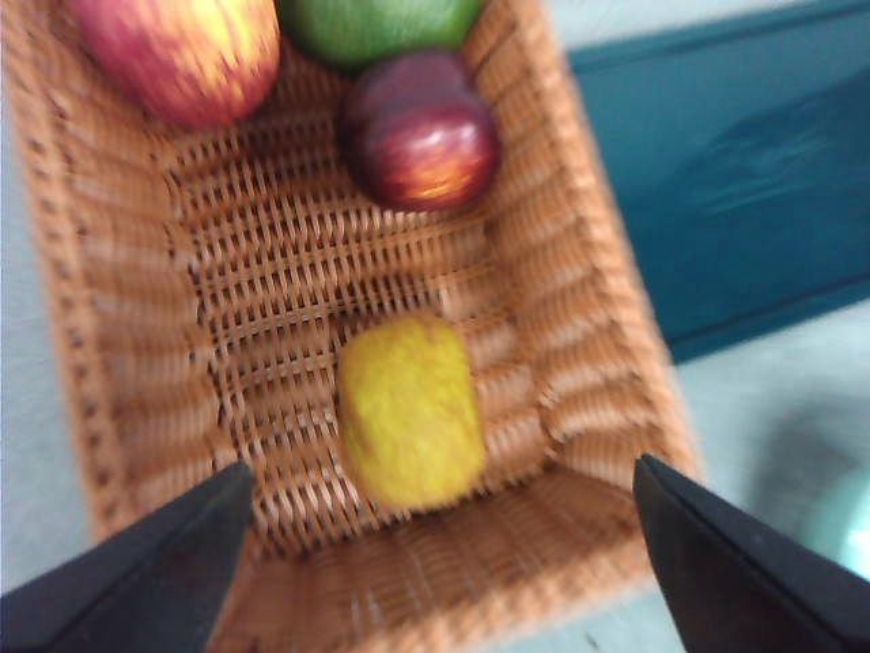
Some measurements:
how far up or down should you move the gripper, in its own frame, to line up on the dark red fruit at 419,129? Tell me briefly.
Just 0.059 m up.
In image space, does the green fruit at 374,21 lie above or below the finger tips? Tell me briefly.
The green fruit at 374,21 appears above the finger tips in the camera image.
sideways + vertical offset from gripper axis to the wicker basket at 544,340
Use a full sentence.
It's 0.041 m to the right and 0.025 m down in the gripper's frame.
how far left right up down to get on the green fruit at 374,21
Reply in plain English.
0.029 m to the left and 0.098 m up in the end effector's frame.
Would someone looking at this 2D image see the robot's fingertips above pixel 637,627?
Yes.
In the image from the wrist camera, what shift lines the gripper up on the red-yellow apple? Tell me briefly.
Jog 0.093 m to the left and 0.086 m up.
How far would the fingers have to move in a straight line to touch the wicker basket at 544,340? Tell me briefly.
I estimate 0.145 m.
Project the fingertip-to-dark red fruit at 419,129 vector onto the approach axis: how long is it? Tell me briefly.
It's 0.132 m.
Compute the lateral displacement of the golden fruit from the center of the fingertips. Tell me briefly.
Around 0.014 m to the left.
